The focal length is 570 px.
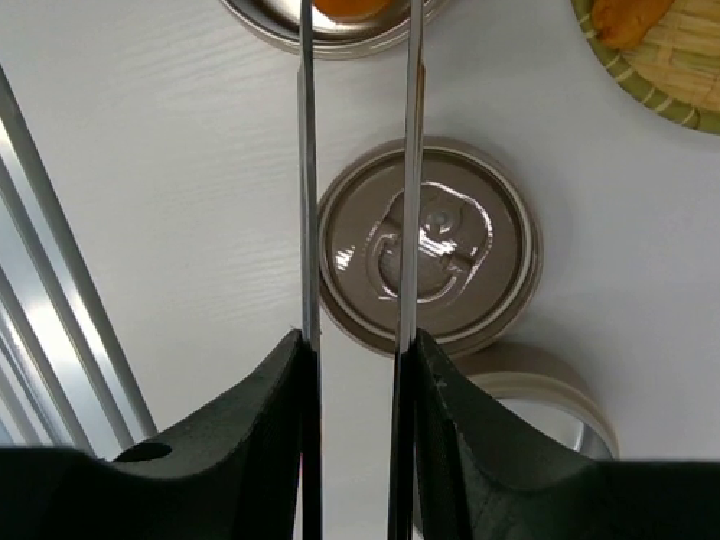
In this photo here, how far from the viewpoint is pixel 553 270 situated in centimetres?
29.3

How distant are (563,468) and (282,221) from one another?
24.7 centimetres

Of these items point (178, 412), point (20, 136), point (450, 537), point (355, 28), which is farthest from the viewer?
point (178, 412)

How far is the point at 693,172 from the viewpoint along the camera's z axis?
267 mm

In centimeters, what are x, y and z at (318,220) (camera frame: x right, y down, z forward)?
(-2.1, -2.5, 28.9)

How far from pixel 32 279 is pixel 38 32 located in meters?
0.13

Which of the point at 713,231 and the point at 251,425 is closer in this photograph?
the point at 251,425

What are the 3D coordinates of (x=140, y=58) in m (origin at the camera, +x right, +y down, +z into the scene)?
(-0.107, -0.103, 0.274)

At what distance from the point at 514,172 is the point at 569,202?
32 mm

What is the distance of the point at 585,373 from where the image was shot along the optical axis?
313mm

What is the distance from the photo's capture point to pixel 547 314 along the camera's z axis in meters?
0.30

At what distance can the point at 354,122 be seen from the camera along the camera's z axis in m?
0.28

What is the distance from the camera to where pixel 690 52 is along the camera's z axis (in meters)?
0.24

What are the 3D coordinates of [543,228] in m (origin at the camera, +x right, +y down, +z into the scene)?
(0.093, -0.021, 0.285)

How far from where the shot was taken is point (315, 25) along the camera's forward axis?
9.05 inches

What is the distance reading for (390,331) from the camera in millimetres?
307

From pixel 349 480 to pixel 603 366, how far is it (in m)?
0.17

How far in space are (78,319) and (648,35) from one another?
33.0 cm

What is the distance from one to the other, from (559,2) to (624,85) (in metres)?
0.05

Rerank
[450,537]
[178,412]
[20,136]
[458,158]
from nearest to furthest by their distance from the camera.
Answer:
[450,537], [458,158], [20,136], [178,412]

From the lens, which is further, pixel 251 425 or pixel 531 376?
pixel 531 376

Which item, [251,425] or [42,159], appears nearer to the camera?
[251,425]

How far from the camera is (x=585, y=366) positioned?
312mm
